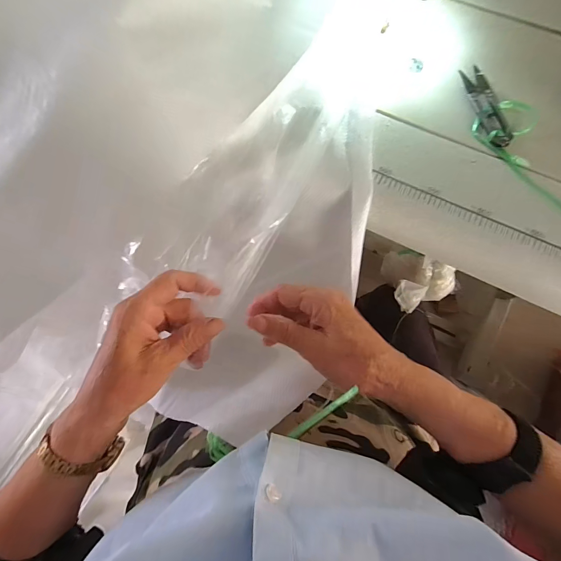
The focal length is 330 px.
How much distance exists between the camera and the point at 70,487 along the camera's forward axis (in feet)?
0.772

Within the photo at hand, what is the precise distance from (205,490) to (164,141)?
285mm

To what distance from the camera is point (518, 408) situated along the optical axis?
779 millimetres

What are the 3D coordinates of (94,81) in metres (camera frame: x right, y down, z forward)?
(-0.159, -0.168, 0.287)

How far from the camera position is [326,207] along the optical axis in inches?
13.59

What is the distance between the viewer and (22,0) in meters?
0.278

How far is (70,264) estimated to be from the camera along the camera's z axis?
0.318 metres

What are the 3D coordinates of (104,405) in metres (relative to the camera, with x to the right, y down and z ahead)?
(-0.119, 0.085, 0.218)

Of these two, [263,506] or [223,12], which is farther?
[223,12]

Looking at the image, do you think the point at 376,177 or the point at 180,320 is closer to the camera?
the point at 180,320

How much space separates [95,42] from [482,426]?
42.8 centimetres

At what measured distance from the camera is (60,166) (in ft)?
1.002

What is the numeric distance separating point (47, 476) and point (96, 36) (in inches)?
13.47

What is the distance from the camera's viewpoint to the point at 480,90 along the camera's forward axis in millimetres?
354

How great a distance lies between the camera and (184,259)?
1.027 feet

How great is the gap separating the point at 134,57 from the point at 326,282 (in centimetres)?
26.6

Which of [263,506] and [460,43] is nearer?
[263,506]

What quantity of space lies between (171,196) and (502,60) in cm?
37.6

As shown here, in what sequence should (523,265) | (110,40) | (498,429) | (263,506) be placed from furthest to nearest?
1. (523,265)
2. (110,40)
3. (498,429)
4. (263,506)

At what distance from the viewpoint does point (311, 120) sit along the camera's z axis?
0.327 m

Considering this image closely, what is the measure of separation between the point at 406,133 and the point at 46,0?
0.334 metres

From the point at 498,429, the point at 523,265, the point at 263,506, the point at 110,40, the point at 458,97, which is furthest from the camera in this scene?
the point at 458,97

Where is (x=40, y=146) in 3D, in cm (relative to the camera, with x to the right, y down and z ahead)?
(-21.7, -12.0, 30.1)
